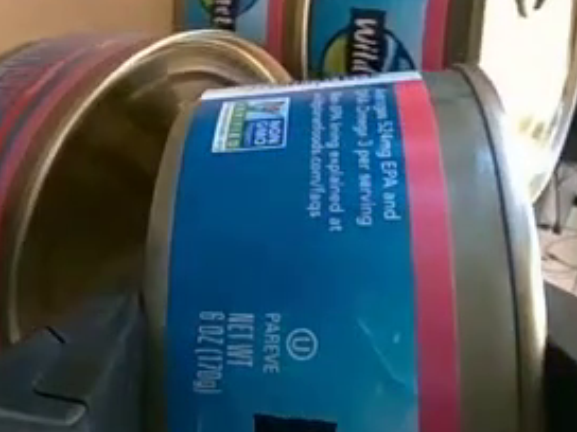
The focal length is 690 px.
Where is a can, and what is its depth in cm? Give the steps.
Location: (346, 318)
Opposite edges: (145, 298), (541, 296)
Apparent size = √((541 - 145)² + (298 - 296)²) = 396 px
True size ≈ 4.5 cm
Depth = focal length · true size / apparent size = 690 · 4.5 / 396 = 7.8 cm
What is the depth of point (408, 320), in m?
0.07
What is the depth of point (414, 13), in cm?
14.1
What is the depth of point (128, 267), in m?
0.12
